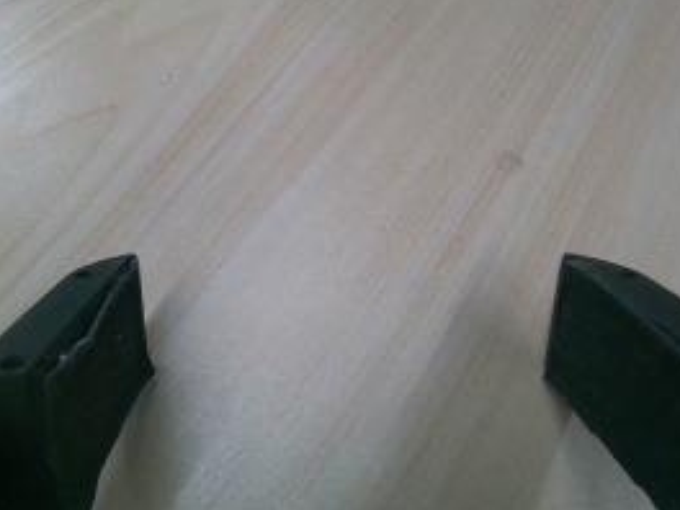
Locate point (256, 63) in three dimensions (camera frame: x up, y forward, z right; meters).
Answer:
(0.049, 0.141, -0.022)

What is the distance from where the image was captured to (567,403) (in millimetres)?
106

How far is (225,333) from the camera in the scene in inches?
4.19

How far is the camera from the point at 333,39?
147mm

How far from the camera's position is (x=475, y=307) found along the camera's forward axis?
0.11m

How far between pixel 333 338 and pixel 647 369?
5.3cm

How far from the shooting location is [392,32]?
0.493 feet

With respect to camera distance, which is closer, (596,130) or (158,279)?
(158,279)

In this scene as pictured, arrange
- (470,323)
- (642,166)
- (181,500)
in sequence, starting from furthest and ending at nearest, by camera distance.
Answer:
(642,166) → (470,323) → (181,500)

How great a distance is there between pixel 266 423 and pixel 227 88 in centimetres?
8.2

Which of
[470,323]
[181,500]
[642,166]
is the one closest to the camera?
[181,500]

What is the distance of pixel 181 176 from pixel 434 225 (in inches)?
2.23

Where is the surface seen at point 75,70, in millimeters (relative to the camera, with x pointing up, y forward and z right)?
(47, 136, -67)

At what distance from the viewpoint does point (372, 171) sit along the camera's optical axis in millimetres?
128

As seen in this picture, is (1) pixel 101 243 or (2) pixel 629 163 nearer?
(1) pixel 101 243

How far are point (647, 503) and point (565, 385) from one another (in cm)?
2.3

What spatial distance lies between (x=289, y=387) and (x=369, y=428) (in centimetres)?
1.6

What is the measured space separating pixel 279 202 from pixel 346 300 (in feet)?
0.09

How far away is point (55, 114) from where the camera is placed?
0.13 meters

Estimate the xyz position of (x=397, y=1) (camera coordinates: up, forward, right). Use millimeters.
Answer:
(71, 157, 16)

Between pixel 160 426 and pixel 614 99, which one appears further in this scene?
pixel 614 99

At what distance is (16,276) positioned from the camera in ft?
0.35

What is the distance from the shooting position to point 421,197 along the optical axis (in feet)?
0.41
